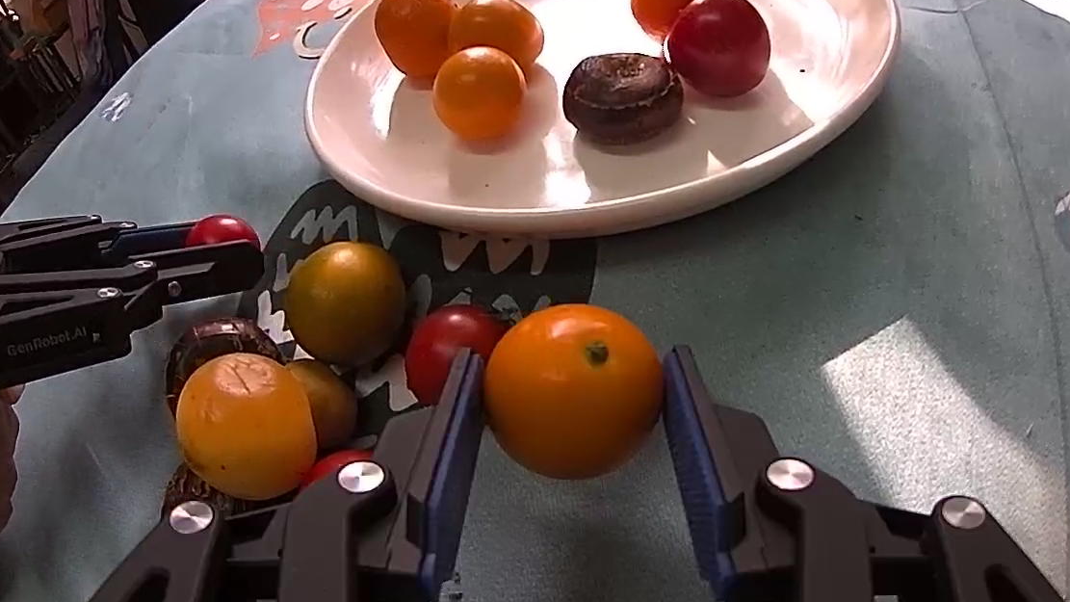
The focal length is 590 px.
Q1. With 12 o'clock as straight ahead, which is closer to the direction of the red plum for a viewer in front of the camera looking back at it: 9 o'clock or 3 o'clock?
A1. 9 o'clock

Q2. From the camera's view, which of right or left makes the statement 'the dark brown wrinkled fruit seen at x=621, y=98 lies to the ___ of the yellow-orange citrus seen at x=247, y=427' true?
A2. right

Q3. If an ultrasonic sensor beside the lens pinged both, which echo would return first: the red plum or the small orange citrus fruit seen at x=575, y=390?
A3. the small orange citrus fruit

Q4. Sweeping your gaze down the frame from its upper edge, which would you notice first, the red plum or the yellow-orange citrus seen at x=247, y=427?
A4. the red plum

Q5. If you stood in front of the camera facing into its lens, which hand would be on the side of the red plum: right or left?
A5. left

